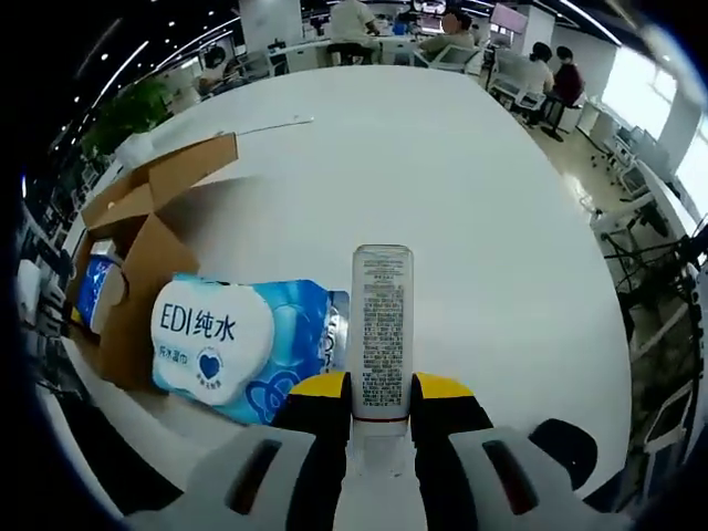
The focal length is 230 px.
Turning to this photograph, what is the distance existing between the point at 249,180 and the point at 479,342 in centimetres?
34.2

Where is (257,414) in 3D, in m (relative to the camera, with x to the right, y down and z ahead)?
(-0.058, 0.073, 0.091)

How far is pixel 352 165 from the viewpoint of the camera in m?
0.285

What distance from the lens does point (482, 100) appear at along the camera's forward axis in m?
0.460

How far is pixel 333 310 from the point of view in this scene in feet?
0.537

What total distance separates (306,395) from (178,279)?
128mm

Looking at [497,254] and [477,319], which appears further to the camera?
[497,254]

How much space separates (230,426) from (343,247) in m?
0.200

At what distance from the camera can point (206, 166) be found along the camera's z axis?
0.596 feet

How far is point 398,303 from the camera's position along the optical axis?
0.098 m

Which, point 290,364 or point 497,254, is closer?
point 290,364

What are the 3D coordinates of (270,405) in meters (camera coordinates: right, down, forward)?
(-0.051, 0.067, 0.094)

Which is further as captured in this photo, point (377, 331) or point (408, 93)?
point (408, 93)

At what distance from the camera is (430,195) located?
0.254 m

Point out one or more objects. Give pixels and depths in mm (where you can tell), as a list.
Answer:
- upright white tube (381, 326): 97 mm
- green plant (123, 116)
- white table (443, 188): 260 mm
- shoe box (138, 256)

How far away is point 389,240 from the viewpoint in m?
0.223

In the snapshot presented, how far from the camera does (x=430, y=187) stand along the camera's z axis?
261 millimetres

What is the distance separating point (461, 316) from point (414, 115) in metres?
0.382
